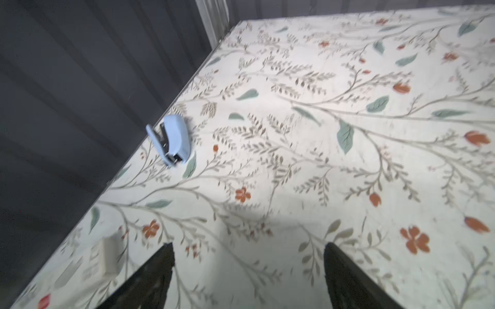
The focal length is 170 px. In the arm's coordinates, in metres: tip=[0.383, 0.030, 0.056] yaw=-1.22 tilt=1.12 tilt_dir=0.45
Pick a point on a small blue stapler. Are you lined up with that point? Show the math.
Small blue stapler: pixel (172, 140)
Going straight down, the gripper lands at: (259, 262)
Offset right in the image ≈ -0.084 m
Offset up in the image ≈ 0.104 m
Image right, in the arm's axes = (cos(yaw), sin(yaw)) = (cos(-1.22), sin(-1.22)) = (0.344, -0.939)
Image up, in the arm's axes = (-sin(yaw), cos(yaw)) = (0.939, 0.344)
Move = offset right · image right + offset up · image up = -0.084 · (0.344, -0.939) + 0.104 · (0.939, 0.344) = (0.069, 0.115) m
Target = tip + move = (0.383, 0.030) + (0.069, 0.115) = (0.452, 0.145) m
Length of the move = √(0.069² + 0.115²) = 0.134 m
Lined up (within 0.02 m)? 0.134 ≥ 0.02, so no
